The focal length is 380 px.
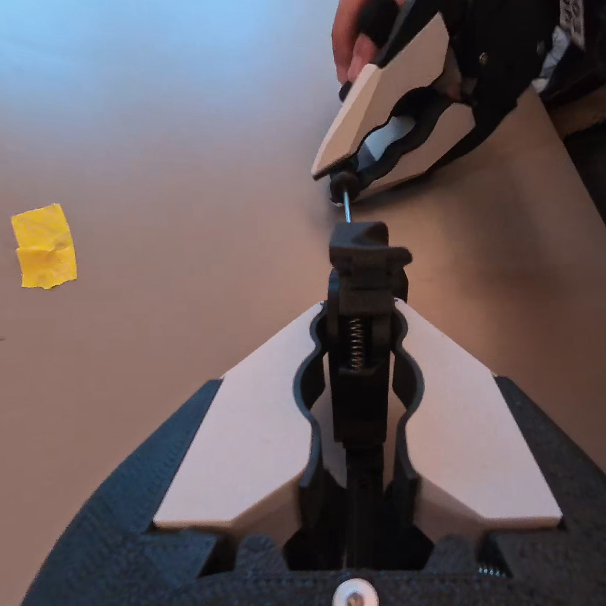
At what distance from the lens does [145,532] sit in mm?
63

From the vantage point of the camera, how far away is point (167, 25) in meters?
0.357

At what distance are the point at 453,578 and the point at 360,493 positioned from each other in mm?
98

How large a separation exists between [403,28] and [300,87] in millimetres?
133

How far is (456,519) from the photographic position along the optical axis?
0.059 m

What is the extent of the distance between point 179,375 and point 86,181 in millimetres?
144

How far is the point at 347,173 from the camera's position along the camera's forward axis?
8.88 inches

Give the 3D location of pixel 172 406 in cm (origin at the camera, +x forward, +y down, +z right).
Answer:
(18.6, 5.0, -5.8)

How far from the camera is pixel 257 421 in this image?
8.2 centimetres

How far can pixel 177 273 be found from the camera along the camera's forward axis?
0.227m

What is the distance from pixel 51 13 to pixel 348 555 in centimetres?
44.1

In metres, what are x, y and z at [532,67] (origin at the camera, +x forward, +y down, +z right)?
(0.225, -0.141, 0.140)

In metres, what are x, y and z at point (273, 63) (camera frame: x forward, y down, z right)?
(0.333, -0.188, -0.019)

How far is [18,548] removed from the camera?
0.521 ft

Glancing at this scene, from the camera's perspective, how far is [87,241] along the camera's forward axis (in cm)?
23.9

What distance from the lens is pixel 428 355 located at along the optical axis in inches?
3.82
